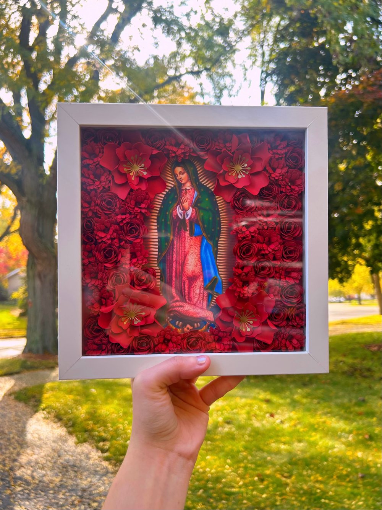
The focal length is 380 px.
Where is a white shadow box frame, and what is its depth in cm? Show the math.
Location: (208, 121)
Opposite edges: (59, 223), (326, 241)
Size in pixels = √((326 − 59)² + (241 − 223)²) = 268 px
Physical size ≈ 26.5 cm
Depth = focal length × physical size ÷ size in pixels = 380 × 26.5 ÷ 268 = 37.6 cm
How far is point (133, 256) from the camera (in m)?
0.379
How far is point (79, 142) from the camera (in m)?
0.370
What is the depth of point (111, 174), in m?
0.379
